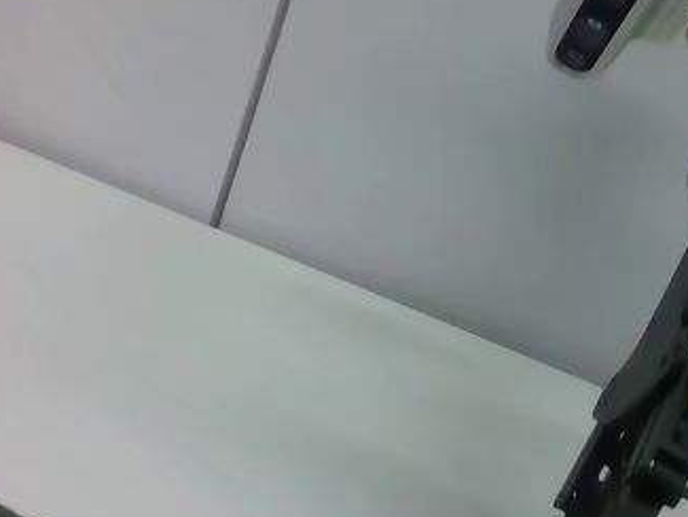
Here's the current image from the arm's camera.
**Which is nearest the camera out of pixel 216,503 and pixel 242,289?
A: pixel 216,503
B: pixel 242,289**
A

**In terms of depth, which comes first from the camera: pixel 187,79 or pixel 680,333?
A: pixel 187,79
B: pixel 680,333**
B

**Along the viewing direction, how far away is pixel 291,293?
A: 48.5 in
B: 29.3 in**
B

